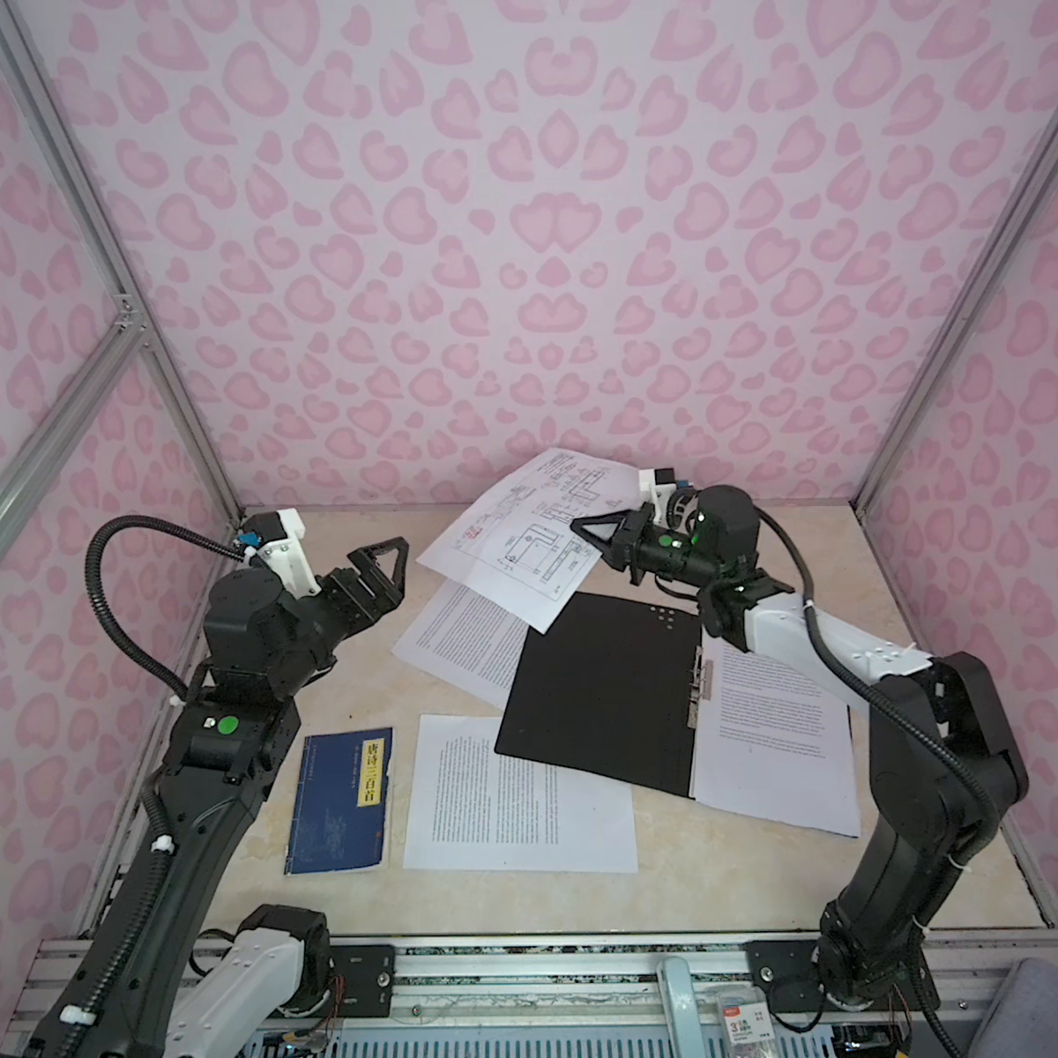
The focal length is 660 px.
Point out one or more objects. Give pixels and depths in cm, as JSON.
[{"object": "back right paper sheet", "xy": [833, 813], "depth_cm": 86.8}, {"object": "blue book", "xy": [338, 815], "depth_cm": 86.3}, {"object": "front printed paper sheet", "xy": [473, 806], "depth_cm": 87.8}, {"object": "grey cloth roll", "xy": [1035, 1011], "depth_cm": 69.5}]
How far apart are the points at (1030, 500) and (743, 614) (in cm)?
51.7
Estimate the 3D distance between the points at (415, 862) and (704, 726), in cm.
43.7
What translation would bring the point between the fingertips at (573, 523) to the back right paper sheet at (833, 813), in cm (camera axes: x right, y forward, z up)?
34.4, 2.2, -38.1
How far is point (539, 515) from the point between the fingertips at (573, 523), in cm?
5.3
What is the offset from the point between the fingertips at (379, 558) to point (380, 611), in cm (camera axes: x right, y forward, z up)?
1.8, -8.2, -5.2
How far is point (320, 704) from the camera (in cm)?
99.0
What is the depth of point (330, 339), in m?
1.009
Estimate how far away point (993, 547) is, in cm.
95.0
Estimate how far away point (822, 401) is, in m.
1.104
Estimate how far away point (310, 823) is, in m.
0.860
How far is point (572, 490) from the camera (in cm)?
90.5
